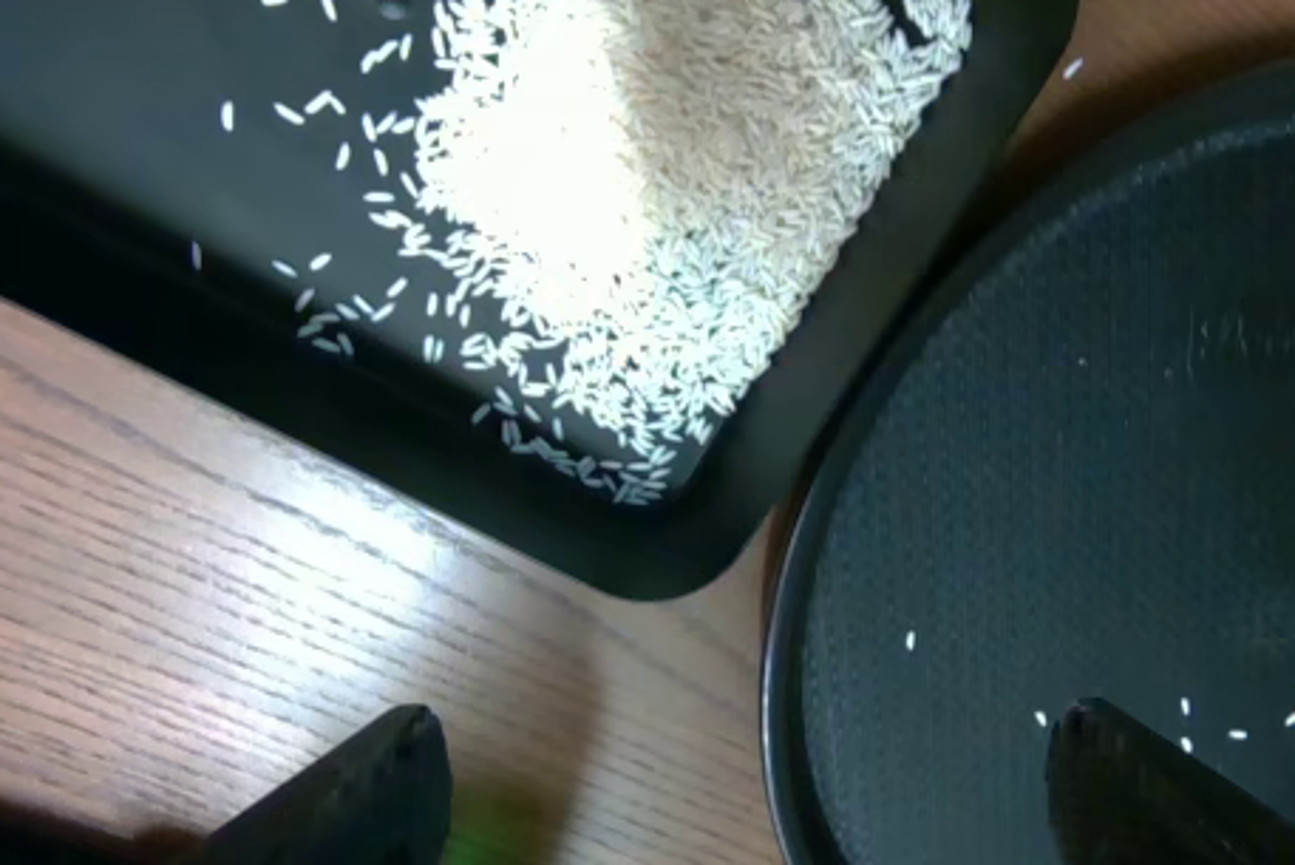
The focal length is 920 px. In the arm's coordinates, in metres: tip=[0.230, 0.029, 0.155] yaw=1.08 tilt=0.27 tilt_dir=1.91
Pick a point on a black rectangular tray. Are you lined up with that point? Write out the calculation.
Black rectangular tray: pixel (55, 38)
Spot straight below the gripper: (636, 397)
Offset right in the picture ≈ -0.130 m
Offset up in the picture ≈ 0.088 m
Picture right, in the arm's axes = (cos(yaw), sin(yaw)) = (cos(1.08), sin(1.08)) = (0.471, 0.882)
Picture up, in the arm's axes = (-sin(yaw), cos(yaw)) = (-0.882, 0.471)
Move = offset right · picture right + offset up · picture up = -0.130 · (0.471, 0.882) + 0.088 · (-0.882, 0.471) = (-0.139, -0.073) m
Target = tip + move = (0.230, 0.029) + (-0.139, -0.073) = (0.091, -0.044) m
Length of the move = √((-0.139)² + (-0.073)²) = 0.157 m
Lined up (within 0.02 m)? 0.157 ≥ 0.02, so no
